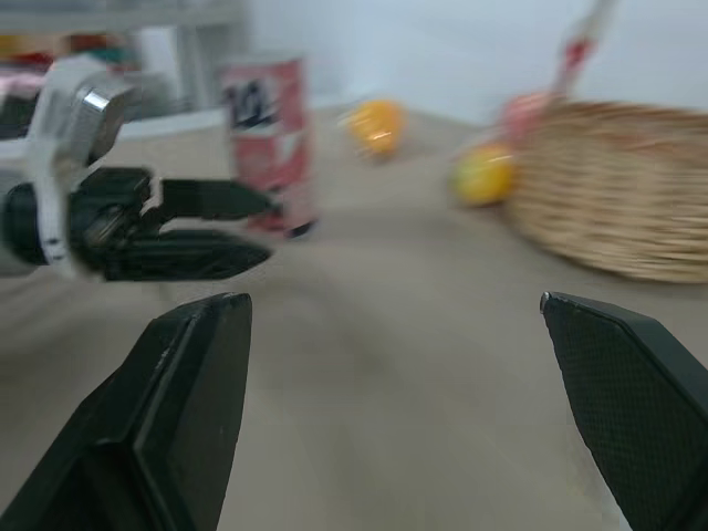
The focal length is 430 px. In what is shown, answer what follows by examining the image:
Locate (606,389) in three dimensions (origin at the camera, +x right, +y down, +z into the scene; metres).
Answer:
(0.045, 0.022, 0.077)

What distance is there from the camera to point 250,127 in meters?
0.35

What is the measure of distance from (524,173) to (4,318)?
1.448ft

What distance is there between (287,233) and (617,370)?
0.34m

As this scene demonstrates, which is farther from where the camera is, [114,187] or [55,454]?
[114,187]

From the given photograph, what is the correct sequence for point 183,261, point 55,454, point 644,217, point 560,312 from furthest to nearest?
point 644,217 → point 183,261 → point 560,312 → point 55,454

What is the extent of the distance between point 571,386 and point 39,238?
26.6cm

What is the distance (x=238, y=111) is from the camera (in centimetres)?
34.8

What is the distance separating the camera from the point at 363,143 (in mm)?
579

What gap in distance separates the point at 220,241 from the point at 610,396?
20.3cm

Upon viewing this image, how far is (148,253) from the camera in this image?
23.2cm

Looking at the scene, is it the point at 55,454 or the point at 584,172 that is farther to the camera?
the point at 584,172

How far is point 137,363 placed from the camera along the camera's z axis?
0.208ft

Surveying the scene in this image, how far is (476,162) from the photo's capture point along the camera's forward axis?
443mm

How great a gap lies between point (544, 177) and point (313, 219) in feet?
0.69

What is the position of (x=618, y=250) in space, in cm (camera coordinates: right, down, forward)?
(20.6, -1.3, 34.0)

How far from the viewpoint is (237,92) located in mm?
341

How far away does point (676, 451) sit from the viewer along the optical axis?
61mm

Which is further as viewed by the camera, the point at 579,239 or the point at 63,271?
the point at 579,239

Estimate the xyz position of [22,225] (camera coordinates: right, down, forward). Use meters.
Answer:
(-0.181, -0.023, 0.232)

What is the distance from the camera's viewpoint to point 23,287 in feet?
1.11

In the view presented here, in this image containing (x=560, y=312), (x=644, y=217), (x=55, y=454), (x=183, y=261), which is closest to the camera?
(x=55, y=454)
